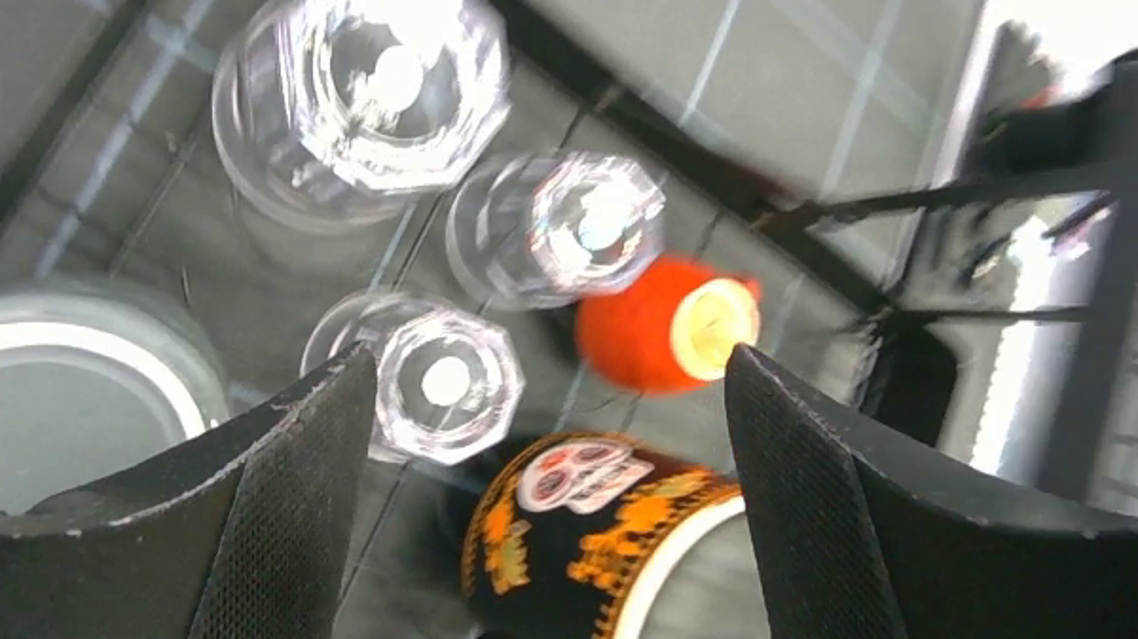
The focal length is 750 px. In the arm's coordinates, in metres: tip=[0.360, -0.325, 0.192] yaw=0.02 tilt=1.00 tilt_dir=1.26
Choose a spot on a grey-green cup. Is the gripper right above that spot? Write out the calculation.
Grey-green cup: pixel (61, 406)
Going straight down, the gripper lands at: (421, 341)
Error right in the picture ~ -0.090 m
Error up in the picture ~ -0.011 m
Picture right, in the arm's axes = (cos(yaw), sin(yaw)) = (cos(0.02), sin(0.02)) = (1.000, 0.020)
Picture up, in the arm's axes = (-sin(yaw), cos(yaw)) = (-0.020, 1.000)
Move = error right * picture right + error up * picture up = -0.090 * (1.000, 0.020) + (-0.011) * (-0.020, 1.000) = (-0.090, -0.013) m
Target = tip + move = (0.360, -0.325) + (-0.090, -0.013) = (0.270, -0.338) m
Length of the move = sqrt((-0.090)**2 + (-0.013)**2) = 0.091 m
Lined up (within 0.02 m)? 0.091 >= 0.02, so no
